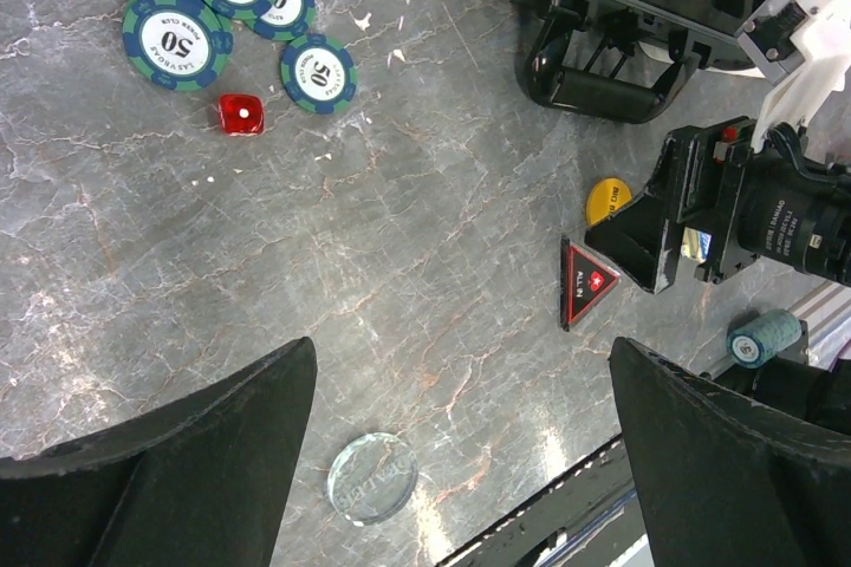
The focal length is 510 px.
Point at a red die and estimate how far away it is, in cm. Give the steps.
Position in the image: (240, 106)
Edges: (219, 114), (264, 114)
Size in pixels = 264 - 219 = 45 px
Physical size ≈ 2.0 cm
Distance = focal length * physical size / size in pixels = 510 * 2.0 / 45 = 22.7 cm
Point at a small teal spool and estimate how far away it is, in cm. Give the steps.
Position in the image: (772, 331)
Edges: (731, 357), (797, 319)
Size in pixels = sqrt((797 - 731)^2 + (357 - 319)^2) = 76 px
Physical size ≈ 7.5 cm
Distance = focal length * physical size / size in pixels = 510 * 7.5 / 76 = 50.3 cm
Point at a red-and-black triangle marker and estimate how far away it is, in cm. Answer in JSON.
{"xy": [591, 278], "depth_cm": 39.0}
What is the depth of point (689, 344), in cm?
48.4
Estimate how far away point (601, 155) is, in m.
0.387
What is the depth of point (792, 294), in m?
0.576
